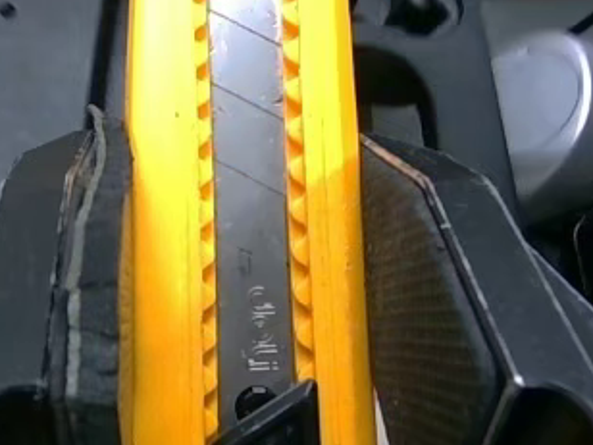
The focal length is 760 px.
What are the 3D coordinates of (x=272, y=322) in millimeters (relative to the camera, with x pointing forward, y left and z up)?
(88, 3, -11)

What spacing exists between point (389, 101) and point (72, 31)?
69 millimetres

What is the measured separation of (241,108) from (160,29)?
0.014 m

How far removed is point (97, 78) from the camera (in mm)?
147

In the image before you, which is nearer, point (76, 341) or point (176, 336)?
point (76, 341)

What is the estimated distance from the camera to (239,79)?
0.312ft

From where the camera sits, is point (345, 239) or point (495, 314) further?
point (345, 239)

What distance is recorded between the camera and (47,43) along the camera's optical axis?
5.81 inches

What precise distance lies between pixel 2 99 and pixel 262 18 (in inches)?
2.64

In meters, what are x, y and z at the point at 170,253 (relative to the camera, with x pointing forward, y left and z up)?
(0.084, 0.014, -0.003)

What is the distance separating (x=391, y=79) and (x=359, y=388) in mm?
93

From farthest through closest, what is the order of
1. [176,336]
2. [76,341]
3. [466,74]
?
[466,74] > [176,336] > [76,341]

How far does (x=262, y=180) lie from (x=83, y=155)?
0.88 inches

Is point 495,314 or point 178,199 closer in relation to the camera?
point 495,314

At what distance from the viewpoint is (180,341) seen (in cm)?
8.2

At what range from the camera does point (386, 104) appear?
171 millimetres

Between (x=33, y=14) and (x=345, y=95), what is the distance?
0.281ft

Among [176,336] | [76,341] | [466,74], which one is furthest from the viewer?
[466,74]

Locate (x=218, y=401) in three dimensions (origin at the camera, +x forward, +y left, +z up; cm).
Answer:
(8.5, 0.9, -2.0)

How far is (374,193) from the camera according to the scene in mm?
87

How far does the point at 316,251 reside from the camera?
88 millimetres

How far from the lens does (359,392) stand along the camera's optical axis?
85mm

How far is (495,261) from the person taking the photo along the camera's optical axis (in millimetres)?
67
